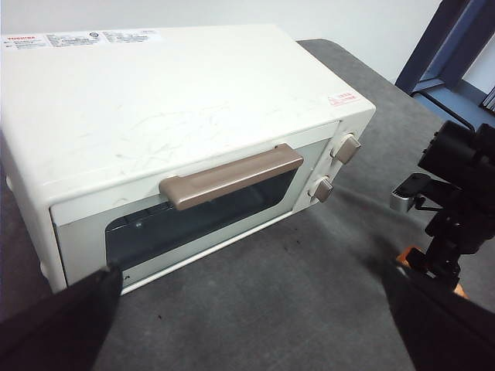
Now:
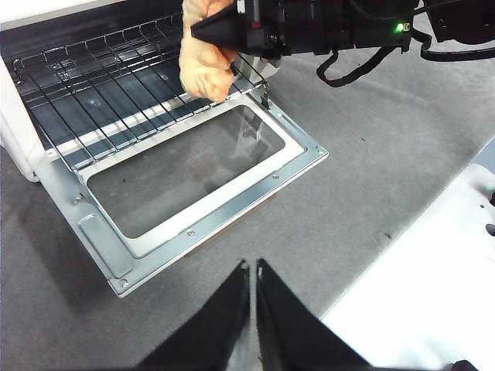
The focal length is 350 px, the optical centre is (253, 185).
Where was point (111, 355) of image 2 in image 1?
out of view
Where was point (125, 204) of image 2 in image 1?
[159, 347]
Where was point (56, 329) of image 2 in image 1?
out of view
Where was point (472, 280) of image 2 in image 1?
out of view
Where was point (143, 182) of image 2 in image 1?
[180, 319]
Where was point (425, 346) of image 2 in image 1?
out of view
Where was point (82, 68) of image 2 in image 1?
hidden
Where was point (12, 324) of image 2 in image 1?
out of view
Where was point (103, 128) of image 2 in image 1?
[150, 261]
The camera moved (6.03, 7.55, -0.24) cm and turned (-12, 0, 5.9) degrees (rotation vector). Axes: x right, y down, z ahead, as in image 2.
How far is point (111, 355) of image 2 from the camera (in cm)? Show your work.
Match in image 1: out of view, so can't triangulate
Depth ~ 31.4 cm
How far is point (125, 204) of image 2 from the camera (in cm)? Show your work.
Match in image 1: (159, 347)
Lens distortion: small
Corrected for the turn = (159, 347) rotated by (12, 0, -5.9) degrees = (178, 273)
Shift in y = 273 - 204 = 69 px
Pixels from centre = 273 - 185 = 88 px
Depth = (focal length * move down - pixels from centre * move ahead) / shift = (350 * 7.55 - 88 * (-0.24)) / 69 = (2642.5 - (-21.12)) / 69 = 2663.62 / 69 = 38.6 cm
